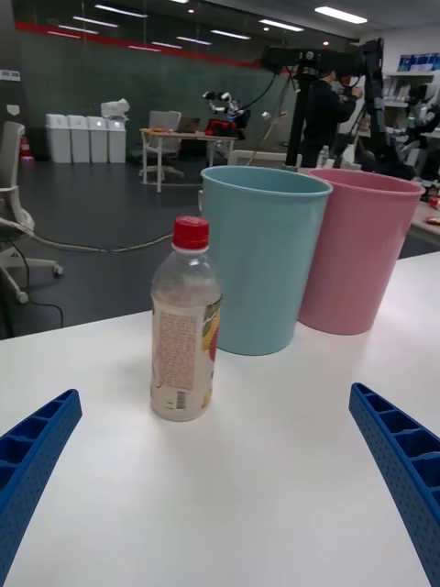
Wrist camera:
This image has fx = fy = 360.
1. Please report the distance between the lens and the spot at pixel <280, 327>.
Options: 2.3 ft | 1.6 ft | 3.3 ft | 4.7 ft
1.6 ft
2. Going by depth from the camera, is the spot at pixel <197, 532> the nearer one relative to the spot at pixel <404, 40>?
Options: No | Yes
Yes
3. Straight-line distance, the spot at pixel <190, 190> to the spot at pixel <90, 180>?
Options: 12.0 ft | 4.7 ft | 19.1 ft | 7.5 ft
4.7 ft
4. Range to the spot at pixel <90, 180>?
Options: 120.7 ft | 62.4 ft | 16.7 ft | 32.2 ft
16.7 ft
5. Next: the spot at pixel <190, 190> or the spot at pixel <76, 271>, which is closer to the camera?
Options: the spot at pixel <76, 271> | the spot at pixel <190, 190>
the spot at pixel <76, 271>
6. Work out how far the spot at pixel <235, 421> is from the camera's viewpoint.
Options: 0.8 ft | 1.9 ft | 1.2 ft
1.2 ft
